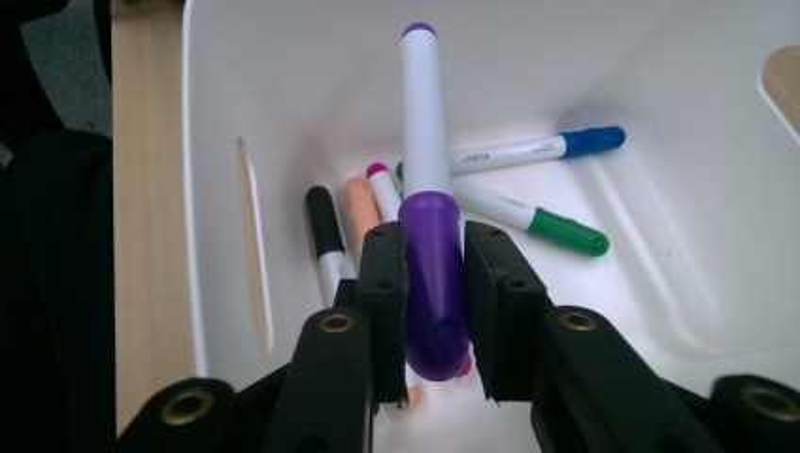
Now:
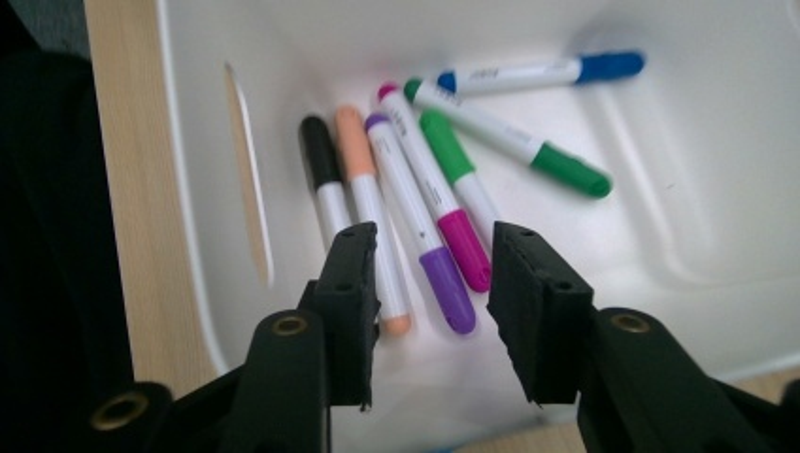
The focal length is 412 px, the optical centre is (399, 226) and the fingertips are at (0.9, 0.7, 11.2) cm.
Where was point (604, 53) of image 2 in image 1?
[586, 129]
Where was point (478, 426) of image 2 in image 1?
out of view
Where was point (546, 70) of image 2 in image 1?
[536, 146]
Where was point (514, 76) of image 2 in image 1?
[506, 153]
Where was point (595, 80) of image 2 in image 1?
[582, 154]
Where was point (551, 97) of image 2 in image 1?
[543, 170]
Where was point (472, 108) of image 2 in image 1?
[468, 182]
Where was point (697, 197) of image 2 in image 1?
[694, 260]
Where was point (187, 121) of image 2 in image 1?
[203, 185]
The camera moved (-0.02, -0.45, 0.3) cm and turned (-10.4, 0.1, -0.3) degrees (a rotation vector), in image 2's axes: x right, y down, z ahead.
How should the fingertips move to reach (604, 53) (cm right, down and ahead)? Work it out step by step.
Same point in image 1: (586, 129)
Lens distortion: small
Corrected for the turn = (586, 129) rotated by (10.4, -0.1, 0.3) degrees = (597, 47)
Shift in x = 597 - 604 = -7 px, too small to triangulate
Estimated depth ~ 26.1 cm
Right of the camera ~ 13.2 cm
Down from the camera ~ -11.1 cm
From the fingertips = (right, down, depth) - fingertips = (13.2, -11.1, 26.1) - (0.9, 0.7, 11.2) = (12.3, -11.8, 14.9) cm
Between the fingers? no
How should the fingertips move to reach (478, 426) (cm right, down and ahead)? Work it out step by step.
Same point in image 1: out of view, so can't triangulate
Estimated depth ~ 21.5 cm
Right of the camera = (x - centre x) * depth / focal length = (478 - 399) * 21.5 / 412 = 4.1 cm
Down from the camera = (y - centre y) * depth / focal length = (426 - 226) * 21.5 / 412 = 10.4 cm
From the fingertips = (right, down, depth) - fingertips = (4.1, 10.4, 21.5) - (0.9, 0.7, 11.2) = (3.2, 9.7, 10.3) cm
Between the fingers? no
